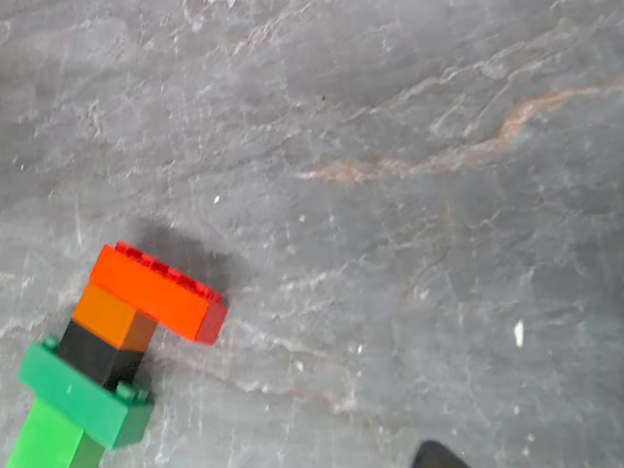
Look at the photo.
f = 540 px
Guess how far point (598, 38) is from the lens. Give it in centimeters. 28.6cm
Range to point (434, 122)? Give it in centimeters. 28.7cm
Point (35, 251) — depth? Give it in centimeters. 30.0cm
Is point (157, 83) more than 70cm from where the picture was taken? no
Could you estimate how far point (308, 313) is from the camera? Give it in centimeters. 27.5cm
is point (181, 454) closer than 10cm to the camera no
